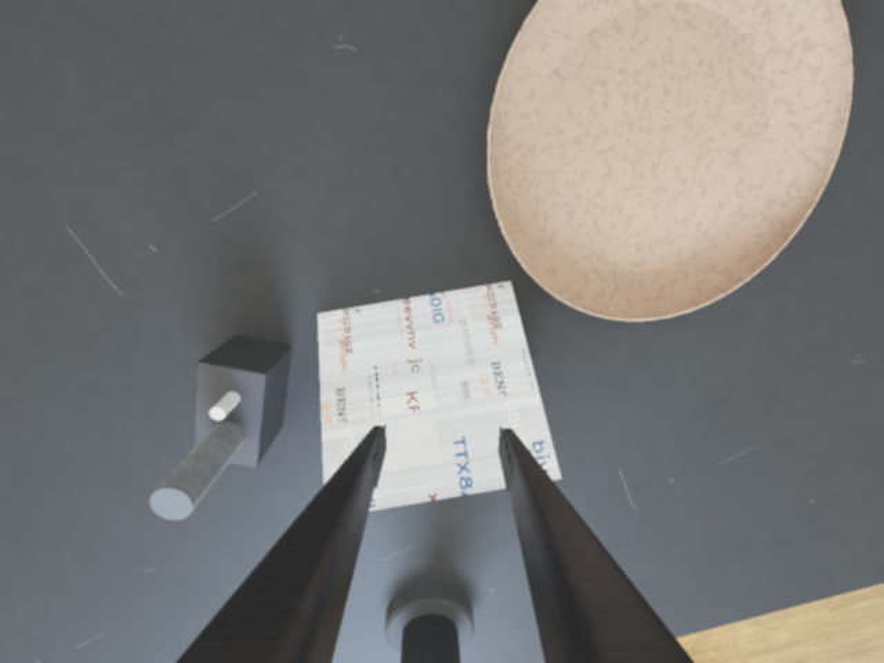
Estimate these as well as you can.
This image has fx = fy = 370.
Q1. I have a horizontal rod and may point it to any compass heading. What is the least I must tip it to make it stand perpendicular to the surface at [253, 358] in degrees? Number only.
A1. 0

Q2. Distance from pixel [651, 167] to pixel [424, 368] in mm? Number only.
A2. 206

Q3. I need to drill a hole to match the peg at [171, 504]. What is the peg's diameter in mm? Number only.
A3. 21

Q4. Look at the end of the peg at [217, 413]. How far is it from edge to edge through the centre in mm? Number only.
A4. 9

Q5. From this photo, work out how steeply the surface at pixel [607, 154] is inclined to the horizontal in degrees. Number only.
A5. 0

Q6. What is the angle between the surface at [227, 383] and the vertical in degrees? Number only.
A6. 90

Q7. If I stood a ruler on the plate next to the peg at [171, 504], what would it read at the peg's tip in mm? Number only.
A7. 60

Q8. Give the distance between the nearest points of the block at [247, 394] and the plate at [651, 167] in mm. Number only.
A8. 174

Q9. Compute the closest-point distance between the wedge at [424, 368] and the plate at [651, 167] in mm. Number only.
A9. 20

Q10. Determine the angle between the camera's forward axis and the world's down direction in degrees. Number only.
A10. 19

